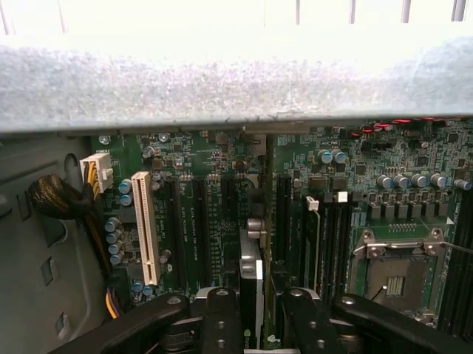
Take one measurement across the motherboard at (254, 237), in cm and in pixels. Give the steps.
Real size ≈ 27.3 cm
Opposite edges: (109, 245), (456, 226)
Size in the image = √((456 - 109)² + (245 - 226)²) = 348 px
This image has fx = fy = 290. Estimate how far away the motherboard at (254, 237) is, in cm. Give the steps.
Distance from the camera = focal length · real size / size in the image = 290 · 27.3 / 348 = 22.8 cm
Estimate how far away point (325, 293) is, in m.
0.238
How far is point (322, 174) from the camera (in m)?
0.215
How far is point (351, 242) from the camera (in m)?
0.230
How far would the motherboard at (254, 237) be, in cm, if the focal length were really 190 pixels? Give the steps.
Distance from the camera = focal length · real size / size in the image = 190 · 27.3 / 348 = 14.9 cm
